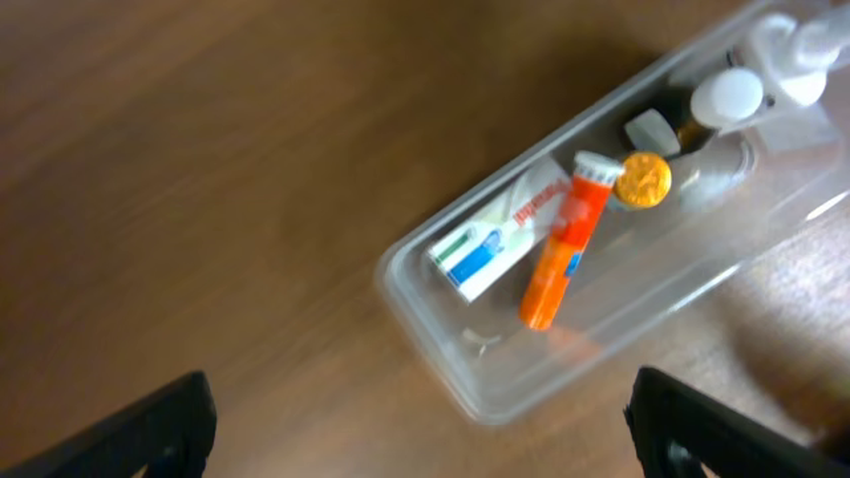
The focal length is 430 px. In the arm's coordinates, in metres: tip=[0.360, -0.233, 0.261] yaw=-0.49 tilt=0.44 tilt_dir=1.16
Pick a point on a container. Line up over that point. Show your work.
Container: pixel (757, 183)
Where the gripper would land: (434, 273)
Error right in the image ≈ 0.270 m
Error up in the image ≈ 0.080 m
Image right, in the arm's axes = (cos(yaw), sin(yaw)) = (cos(-0.49), sin(-0.49)) = (0.882, -0.471)
Image up, in the arm's axes = (-sin(yaw), cos(yaw)) = (0.471, 0.882)
Move = error right × image right + error up × image up = 0.270 × (0.882, -0.471) + 0.080 × (0.471, 0.882) = (0.276, -0.057) m
Target = tip + move = (0.360, -0.233) + (0.276, -0.057) = (0.636, -0.290) m
Length of the move = √(0.276² + (-0.057)²) = 0.282 m
Lined up to begin with (within 0.02 m)? 0.282 ≥ 0.02, so no
